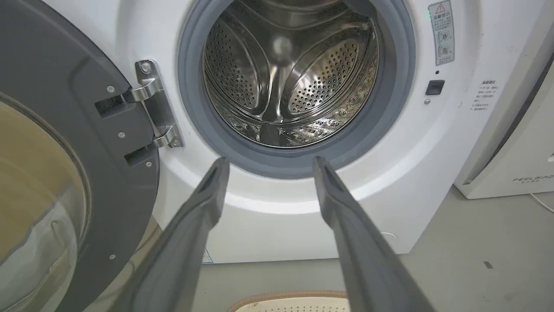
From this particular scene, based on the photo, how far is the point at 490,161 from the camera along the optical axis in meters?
0.625

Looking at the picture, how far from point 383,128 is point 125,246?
0.454m

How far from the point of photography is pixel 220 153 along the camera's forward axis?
14.83 inches

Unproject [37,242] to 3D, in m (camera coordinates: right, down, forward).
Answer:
(-0.210, 0.081, 0.177)

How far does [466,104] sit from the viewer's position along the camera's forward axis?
0.307 m

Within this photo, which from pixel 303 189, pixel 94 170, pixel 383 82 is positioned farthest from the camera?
pixel 303 189

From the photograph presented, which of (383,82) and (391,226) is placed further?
(391,226)

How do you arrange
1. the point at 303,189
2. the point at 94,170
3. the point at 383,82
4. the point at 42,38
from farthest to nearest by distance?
the point at 303,189
the point at 383,82
the point at 94,170
the point at 42,38

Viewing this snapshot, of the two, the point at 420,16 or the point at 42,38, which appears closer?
the point at 42,38

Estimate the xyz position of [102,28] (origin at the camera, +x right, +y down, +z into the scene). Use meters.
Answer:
(-0.208, -0.147, 0.247)

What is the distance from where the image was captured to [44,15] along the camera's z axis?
185 mm

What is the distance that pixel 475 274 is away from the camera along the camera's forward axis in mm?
532

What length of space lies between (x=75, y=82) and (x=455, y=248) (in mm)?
899

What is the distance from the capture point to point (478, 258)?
565 millimetres

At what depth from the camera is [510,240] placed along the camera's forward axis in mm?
594

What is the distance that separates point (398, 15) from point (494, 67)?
0.158m

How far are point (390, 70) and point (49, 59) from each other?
1.338 feet

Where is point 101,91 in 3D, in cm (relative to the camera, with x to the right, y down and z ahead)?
(-19.8, -6.8, 23.6)

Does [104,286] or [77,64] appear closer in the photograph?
[77,64]

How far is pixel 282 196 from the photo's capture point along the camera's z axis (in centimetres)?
44.9

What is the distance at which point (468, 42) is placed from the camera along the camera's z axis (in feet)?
0.883

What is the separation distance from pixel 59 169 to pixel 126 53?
0.529 ft

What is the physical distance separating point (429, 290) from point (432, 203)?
25.3cm
